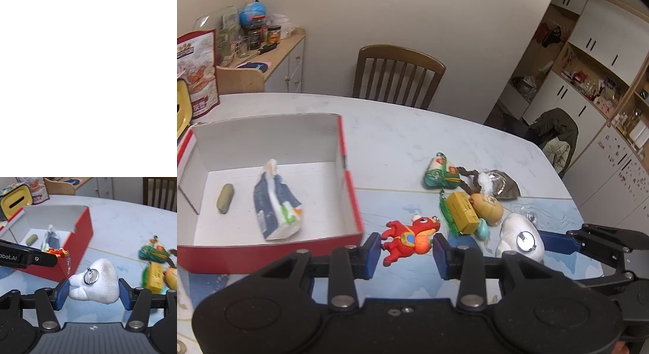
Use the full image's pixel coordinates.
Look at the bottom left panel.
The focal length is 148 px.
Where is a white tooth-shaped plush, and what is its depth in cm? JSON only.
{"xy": [98, 282], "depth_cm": 13.0}
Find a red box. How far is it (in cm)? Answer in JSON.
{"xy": [80, 241], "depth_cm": 40.3}
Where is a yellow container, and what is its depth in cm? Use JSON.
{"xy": [15, 200], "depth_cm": 61.3}
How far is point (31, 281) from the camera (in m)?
0.389
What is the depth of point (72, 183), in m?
0.808
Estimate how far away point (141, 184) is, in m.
1.134
